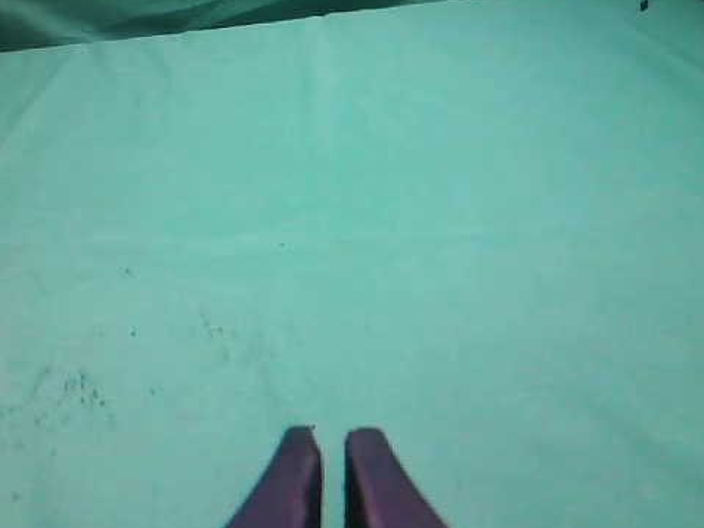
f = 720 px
**Tell me the distance from the camera to pixel 168,487. Answer in centimetres.**
28.1cm

**How far from the camera would you say pixel 223,280 is? Answer in centimetres.**
38.1cm

**What's the distance from my viewpoint to pixel 505,27? Answer in centimetres.**
59.2cm

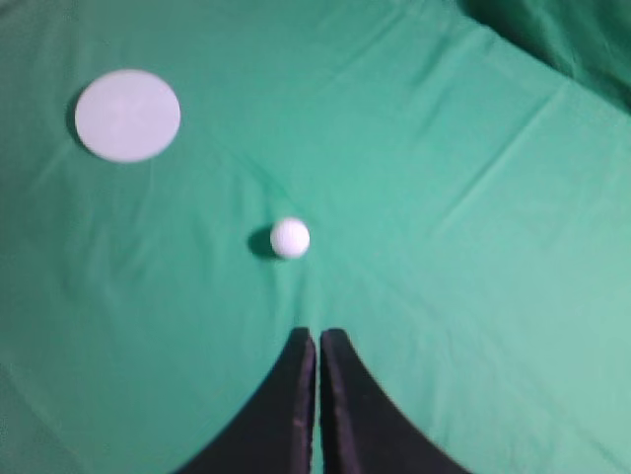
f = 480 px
**Tell me the distance from the camera to pixel 45,32. Answer in centimetres.**
66.3cm

**How far from the camera would you say pixel 530,285 is? Answer in centimetres.**
51.0cm

**What's the distance from my viewpoint to pixel 423,426? Answer in centimetres.**
45.6cm

